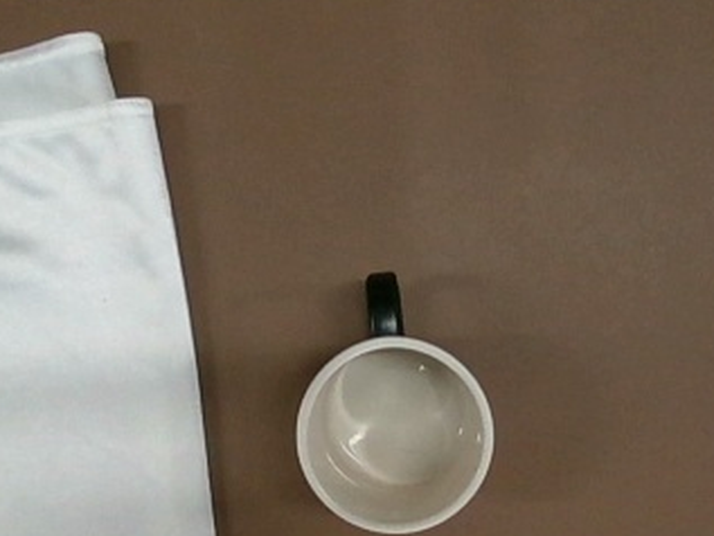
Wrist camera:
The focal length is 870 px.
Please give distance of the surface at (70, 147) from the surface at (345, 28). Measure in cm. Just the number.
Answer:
16.9
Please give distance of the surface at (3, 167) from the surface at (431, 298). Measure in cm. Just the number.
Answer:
25.5
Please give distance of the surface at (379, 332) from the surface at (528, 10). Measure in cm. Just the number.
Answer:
20.1
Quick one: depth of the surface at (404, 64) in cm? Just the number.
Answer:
50.1
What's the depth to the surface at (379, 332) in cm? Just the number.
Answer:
44.4
